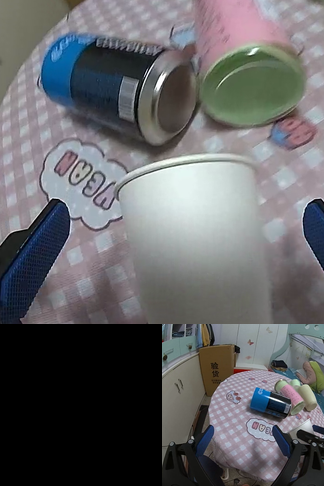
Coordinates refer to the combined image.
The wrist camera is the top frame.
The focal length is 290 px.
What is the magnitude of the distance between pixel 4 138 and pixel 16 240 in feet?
0.746

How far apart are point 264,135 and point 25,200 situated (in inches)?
7.65

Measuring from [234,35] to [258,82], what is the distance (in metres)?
0.031

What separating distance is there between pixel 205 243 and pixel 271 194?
0.081m

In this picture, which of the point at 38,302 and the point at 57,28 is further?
the point at 57,28

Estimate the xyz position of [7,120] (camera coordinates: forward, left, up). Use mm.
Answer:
(288, 173, 40)

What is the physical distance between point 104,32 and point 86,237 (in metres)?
0.234

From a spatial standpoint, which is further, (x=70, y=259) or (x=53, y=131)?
(x=53, y=131)

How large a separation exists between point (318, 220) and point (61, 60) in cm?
19.2

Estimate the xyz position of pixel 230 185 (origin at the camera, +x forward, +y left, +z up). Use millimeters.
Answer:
(113, -27, -10)

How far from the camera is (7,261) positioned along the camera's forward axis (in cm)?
7.6

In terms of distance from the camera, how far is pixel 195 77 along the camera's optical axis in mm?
187

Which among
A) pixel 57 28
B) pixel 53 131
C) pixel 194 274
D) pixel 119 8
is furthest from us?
pixel 57 28

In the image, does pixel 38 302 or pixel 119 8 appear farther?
pixel 119 8

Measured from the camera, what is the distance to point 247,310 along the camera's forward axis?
0.100 meters

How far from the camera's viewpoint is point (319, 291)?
0.430ft

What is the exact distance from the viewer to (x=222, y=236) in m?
0.106

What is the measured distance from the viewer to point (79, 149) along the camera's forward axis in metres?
0.233

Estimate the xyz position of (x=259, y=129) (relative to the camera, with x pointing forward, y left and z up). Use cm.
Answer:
(19.1, -6.7, 2.1)

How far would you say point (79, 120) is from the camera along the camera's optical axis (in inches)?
9.82

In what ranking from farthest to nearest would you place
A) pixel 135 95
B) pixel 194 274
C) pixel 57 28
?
pixel 57 28 > pixel 135 95 > pixel 194 274

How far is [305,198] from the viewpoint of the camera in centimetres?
15.9

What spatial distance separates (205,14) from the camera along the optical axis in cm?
17.8
